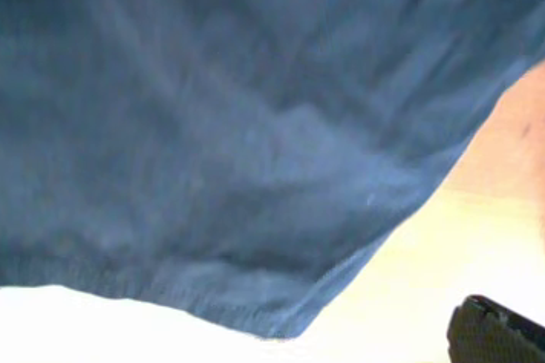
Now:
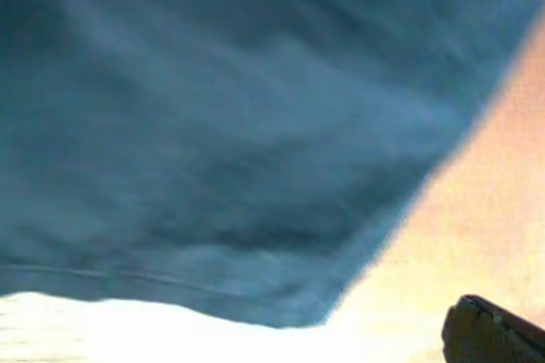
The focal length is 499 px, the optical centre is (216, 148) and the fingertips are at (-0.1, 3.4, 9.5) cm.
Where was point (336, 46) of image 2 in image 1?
[336, 116]
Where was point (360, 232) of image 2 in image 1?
[338, 264]
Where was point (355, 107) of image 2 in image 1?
[346, 164]
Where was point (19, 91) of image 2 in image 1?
[85, 116]
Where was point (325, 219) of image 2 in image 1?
[311, 251]
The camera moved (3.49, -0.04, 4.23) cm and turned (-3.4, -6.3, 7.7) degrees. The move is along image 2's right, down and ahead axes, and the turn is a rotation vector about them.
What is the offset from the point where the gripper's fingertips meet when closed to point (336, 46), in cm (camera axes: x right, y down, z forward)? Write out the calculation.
Match in image 1: (336, 116)
Lens distortion: small
With the camera's turn undone = (336, 116) rotated by (3.4, 6.3, -7.7) degrees = (389, 64)
Shift in x = 389 - 336 = 53 px
Pixels from centre = 389 - 216 = 173 px
Depth = (focal length × move right - pixels from centre × move ahead) / shift = (499 × 3.49 - 173 × 4.23) / 53 = (1741.51 - 731.79) / 53 = 1009.72 / 53 = 19.1 cm
Right of the camera = (x - centre x) × depth / focal length = (336 - 216) × 19.1 / 499 = 4.6 cm
Down from the camera = (y - centre y) × depth / focal length = (46 - 148) × 19.1 / 499 = -3.9 cm
Offset = (right, down, depth) - fingertips = (4.6, -3.9, 19.1) - (-0.1, 3.4, 9.5) = (4.7, -7.3, 9.6) cm
Between the fingers? no
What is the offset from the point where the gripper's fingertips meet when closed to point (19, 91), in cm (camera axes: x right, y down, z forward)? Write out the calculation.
Match in image 1: (85, 116)
Lens distortion: small
With the camera's turn undone = (85, 116) rotated by (3.4, 6.3, -7.7) degrees = (137, 101)
Shift in x = 137 - 19 = 118 px
Pixels from centre = 137 - 216 = -79 px
Depth = (focal length × move right - pixels from centre × move ahead) / shift = (499 × 3.49 - (-79) × 4.23) / 118 = (1741.51 - (-334.17)) / 118 = 2075.68 / 118 = 17.6 cm
Right of the camera = (x - centre x) × depth / focal length = (19 - 216) × 17.6 / 499 = -6.9 cm
Down from the camera = (y - centre y) × depth / focal length = (91 - 148) × 17.6 / 499 = -2.0 cm
Offset = (right, down, depth) - fingertips = (-6.9, -2.0, 17.6) - (-0.1, 3.4, 9.5) = (-6.8, -5.4, 8.1) cm
Between the fingers? no
